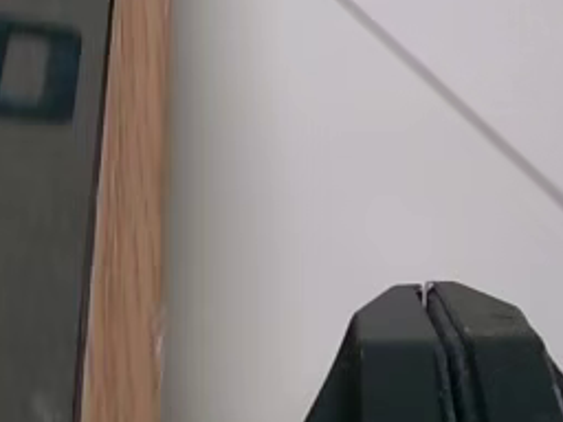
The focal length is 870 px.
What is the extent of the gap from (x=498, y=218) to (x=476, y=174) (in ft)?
0.04

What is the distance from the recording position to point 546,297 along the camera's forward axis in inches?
7.00

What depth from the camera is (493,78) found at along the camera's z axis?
0.21 meters

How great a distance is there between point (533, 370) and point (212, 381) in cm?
8.2

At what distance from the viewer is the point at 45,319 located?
116 millimetres

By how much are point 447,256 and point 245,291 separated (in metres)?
0.04

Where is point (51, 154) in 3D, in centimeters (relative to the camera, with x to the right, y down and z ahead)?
(-3.4, -0.8, 13.1)

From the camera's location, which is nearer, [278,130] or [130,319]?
[130,319]

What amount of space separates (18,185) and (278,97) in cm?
7.3

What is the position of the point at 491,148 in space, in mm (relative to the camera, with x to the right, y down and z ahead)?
(48, -14, 198)

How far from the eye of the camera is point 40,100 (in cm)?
13.7

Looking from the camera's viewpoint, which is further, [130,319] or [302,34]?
[302,34]

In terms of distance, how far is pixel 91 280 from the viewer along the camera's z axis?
121mm

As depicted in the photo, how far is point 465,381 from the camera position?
0.230 feet

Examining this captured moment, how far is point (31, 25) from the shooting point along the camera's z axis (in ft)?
0.48

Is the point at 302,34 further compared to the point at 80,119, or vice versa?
the point at 302,34

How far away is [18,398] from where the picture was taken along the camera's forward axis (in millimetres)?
109

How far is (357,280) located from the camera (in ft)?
0.54

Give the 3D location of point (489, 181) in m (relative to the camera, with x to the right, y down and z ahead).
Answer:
(0.046, -0.007, 0.192)

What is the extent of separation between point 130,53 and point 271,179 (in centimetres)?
4.1
